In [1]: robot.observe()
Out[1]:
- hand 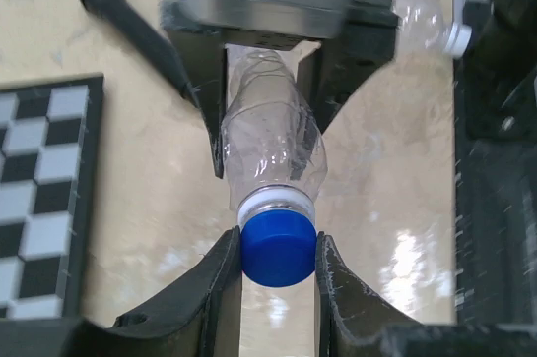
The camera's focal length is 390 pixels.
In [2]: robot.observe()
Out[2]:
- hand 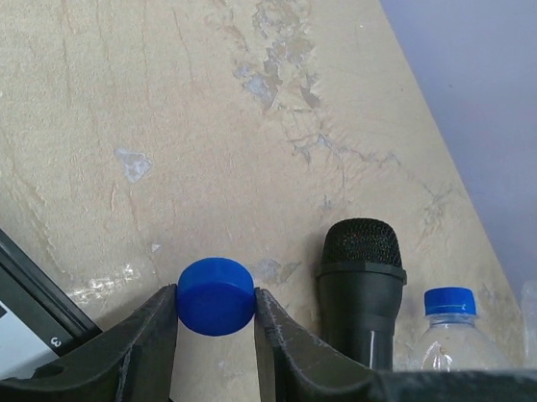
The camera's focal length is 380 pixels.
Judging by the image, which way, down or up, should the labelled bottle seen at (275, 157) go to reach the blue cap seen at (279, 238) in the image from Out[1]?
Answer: down
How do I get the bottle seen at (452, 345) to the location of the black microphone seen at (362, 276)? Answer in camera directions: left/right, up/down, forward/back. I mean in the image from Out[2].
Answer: 76 mm to the left / 51 mm up / 46 mm back
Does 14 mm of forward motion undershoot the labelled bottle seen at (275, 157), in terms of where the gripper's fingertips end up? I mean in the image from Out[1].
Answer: yes
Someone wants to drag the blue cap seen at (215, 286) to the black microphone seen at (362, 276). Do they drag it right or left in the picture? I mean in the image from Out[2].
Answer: right
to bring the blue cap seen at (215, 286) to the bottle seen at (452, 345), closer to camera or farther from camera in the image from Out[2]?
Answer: farther
